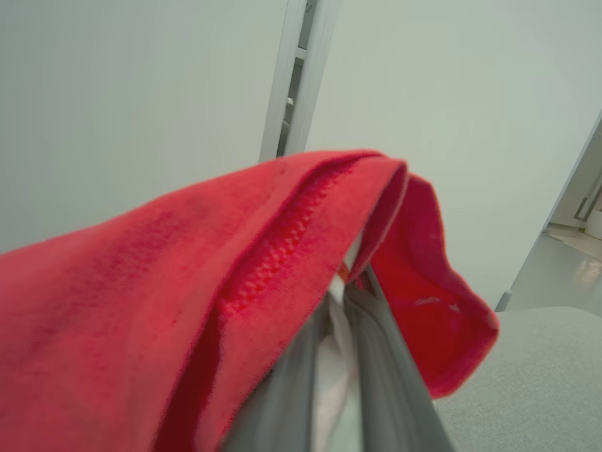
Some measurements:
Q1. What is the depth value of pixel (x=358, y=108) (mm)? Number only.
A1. 611

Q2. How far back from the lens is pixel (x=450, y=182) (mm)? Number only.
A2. 778

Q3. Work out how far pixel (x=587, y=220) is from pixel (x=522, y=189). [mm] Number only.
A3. 3983

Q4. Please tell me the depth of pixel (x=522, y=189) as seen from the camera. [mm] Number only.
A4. 894

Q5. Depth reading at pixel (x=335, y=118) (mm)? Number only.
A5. 606

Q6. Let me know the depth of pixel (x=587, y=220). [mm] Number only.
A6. 3554

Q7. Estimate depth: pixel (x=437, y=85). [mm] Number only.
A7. 644

